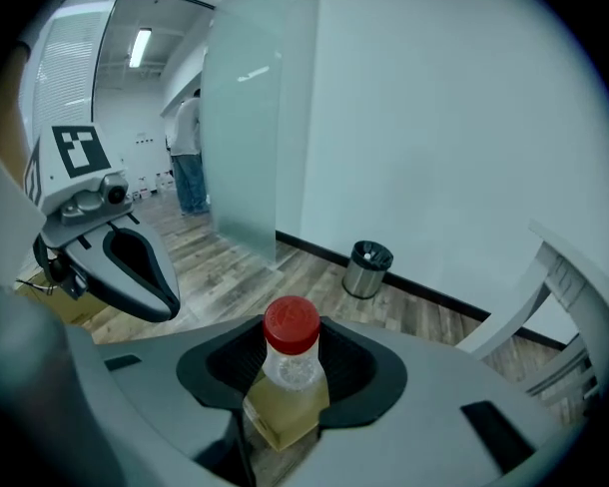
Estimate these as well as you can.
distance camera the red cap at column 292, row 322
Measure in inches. Roughly 3.6 in.
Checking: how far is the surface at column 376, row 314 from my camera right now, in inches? Roughly 31.5 in.
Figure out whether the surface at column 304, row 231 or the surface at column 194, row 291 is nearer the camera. The surface at column 194, row 291.
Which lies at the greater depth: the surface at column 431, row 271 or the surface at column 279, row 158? The surface at column 279, row 158.
